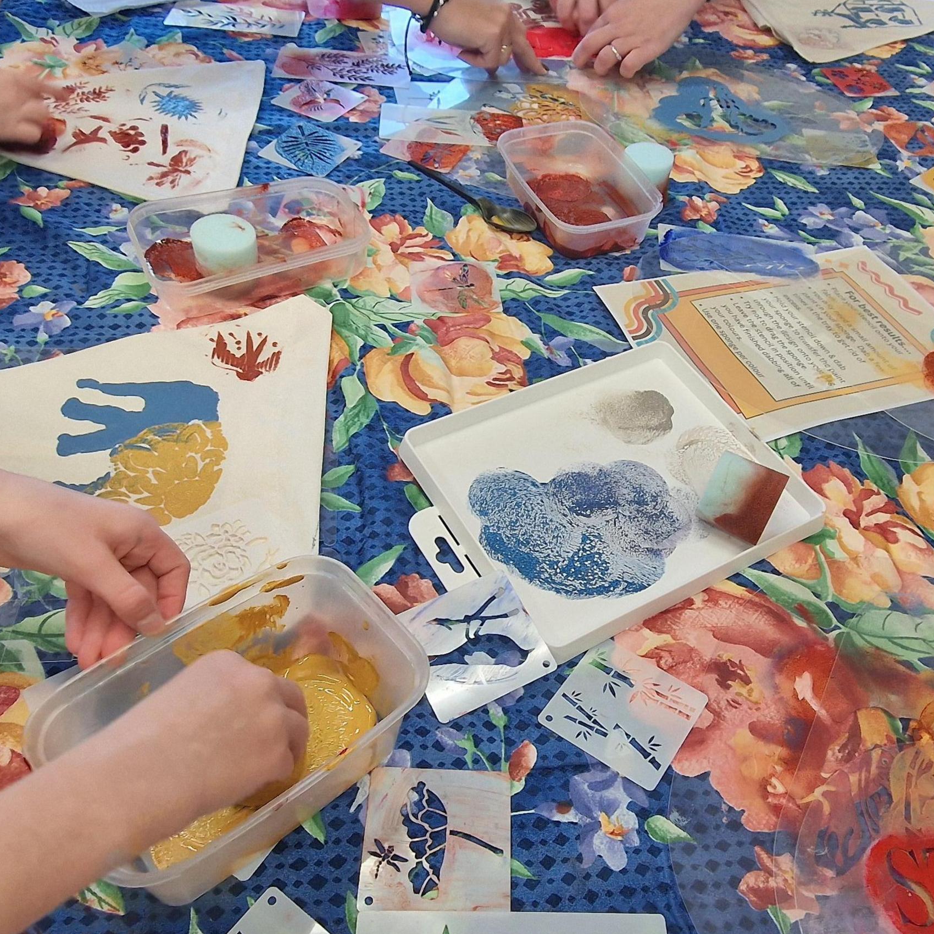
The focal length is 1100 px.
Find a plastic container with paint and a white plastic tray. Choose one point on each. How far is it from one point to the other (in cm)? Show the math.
Plastic container with paint: at (158, 666), depth ≈ 50.0 cm
White plastic tray: at (580, 440), depth ≈ 63.8 cm
Offset in the image plane ≈ 23.0 cm
Depth offset = 63.8 - 50.0 = 13.8 cm
Total distance = sqrt(offset in the image plane^2 + depth offset^2) = sqrt(23.0^2 + 13.8^2) = 26.8 cm
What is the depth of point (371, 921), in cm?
45.5
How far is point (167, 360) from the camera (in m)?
0.647
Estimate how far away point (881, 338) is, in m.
0.729
